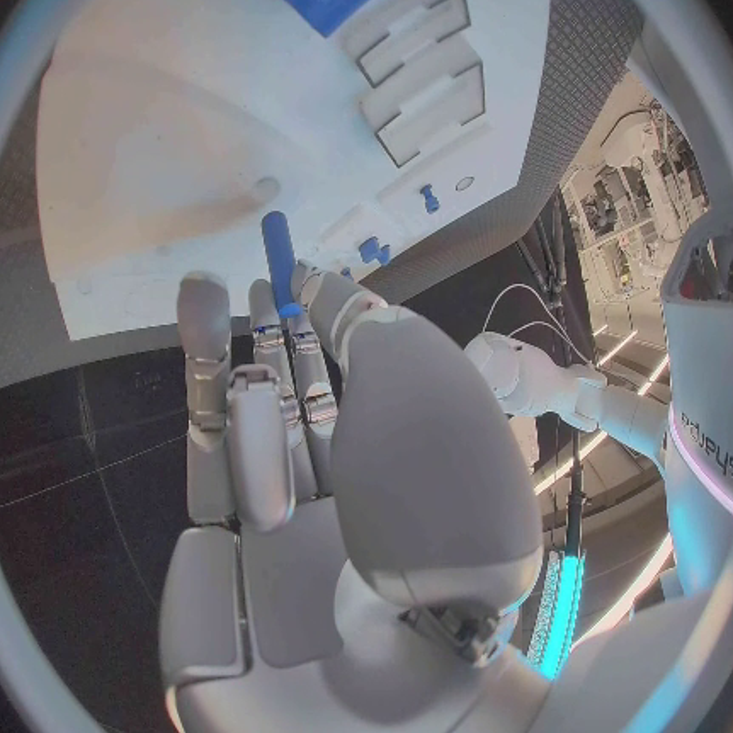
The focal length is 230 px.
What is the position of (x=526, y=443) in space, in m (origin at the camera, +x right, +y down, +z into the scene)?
(0.855, 0.332, 1.032)

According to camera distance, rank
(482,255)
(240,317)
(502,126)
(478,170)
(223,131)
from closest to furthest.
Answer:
(223,131)
(502,126)
(478,170)
(240,317)
(482,255)

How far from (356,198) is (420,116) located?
3.42 inches

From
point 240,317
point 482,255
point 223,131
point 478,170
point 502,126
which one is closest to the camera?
point 223,131

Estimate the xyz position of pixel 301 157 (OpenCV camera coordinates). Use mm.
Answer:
(-39, -102, 113)

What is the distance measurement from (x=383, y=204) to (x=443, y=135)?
8.6cm

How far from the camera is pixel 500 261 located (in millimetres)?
681

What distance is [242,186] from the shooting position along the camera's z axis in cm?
11.1

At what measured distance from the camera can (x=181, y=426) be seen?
595mm

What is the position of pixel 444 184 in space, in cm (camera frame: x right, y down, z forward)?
(7.8, -14.3, 19.1)

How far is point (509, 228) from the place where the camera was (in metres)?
0.419

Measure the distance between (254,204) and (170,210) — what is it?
0.056m

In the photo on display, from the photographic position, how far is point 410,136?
4.24 inches

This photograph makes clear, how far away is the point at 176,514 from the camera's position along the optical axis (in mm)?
531

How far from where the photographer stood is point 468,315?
0.811m

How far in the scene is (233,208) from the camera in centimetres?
12.3

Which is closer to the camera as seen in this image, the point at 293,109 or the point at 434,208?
the point at 293,109

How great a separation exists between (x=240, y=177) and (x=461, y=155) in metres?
0.175

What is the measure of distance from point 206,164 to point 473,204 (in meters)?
0.306

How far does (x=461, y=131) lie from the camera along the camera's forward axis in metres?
0.129

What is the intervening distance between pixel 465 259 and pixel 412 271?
184 millimetres
